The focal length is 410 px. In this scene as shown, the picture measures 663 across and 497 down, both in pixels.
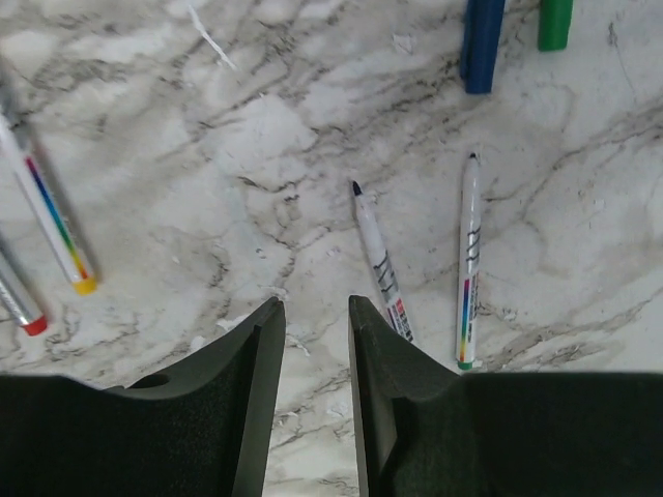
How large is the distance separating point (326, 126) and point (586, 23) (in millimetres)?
126

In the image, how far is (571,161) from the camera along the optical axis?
0.681 ft

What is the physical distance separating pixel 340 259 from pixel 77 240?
12.3 centimetres

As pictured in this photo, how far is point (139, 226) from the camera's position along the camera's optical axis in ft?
0.611

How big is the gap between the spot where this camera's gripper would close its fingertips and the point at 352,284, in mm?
70

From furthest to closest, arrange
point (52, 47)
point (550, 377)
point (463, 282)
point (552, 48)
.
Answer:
1. point (463, 282)
2. point (552, 48)
3. point (52, 47)
4. point (550, 377)

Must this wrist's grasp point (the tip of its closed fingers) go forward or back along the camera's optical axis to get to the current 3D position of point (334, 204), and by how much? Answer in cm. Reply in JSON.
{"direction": "forward", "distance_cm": 4.8}

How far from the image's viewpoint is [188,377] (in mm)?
76

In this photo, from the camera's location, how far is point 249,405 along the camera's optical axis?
0.087 m

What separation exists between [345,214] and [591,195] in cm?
13.5

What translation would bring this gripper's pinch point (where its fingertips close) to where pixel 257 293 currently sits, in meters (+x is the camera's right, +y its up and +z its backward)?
(-0.033, -0.002, -0.061)

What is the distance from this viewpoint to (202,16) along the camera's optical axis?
0.156 metres

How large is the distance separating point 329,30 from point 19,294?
0.591ft

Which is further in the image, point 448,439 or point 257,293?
point 257,293

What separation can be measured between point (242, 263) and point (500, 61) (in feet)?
0.501

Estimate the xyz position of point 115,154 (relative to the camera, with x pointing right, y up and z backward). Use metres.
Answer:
(-0.094, 0.042, -0.172)

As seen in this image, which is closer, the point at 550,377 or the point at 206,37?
the point at 550,377

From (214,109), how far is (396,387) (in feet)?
0.479

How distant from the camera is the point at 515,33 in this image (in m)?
0.177

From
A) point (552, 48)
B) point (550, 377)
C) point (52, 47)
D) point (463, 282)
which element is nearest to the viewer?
point (550, 377)

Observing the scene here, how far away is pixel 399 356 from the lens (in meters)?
0.089

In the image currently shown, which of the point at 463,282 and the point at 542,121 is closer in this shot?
the point at 542,121

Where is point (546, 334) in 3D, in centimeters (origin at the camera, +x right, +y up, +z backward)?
(13.4, -5.1, -25.6)

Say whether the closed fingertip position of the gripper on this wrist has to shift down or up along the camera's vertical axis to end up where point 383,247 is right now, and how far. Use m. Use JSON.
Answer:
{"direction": "up", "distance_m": 0.021}

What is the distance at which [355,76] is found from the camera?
17.4 centimetres

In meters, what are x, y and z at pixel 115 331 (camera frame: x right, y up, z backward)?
(-0.113, -0.040, -0.207)

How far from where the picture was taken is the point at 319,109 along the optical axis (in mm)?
178
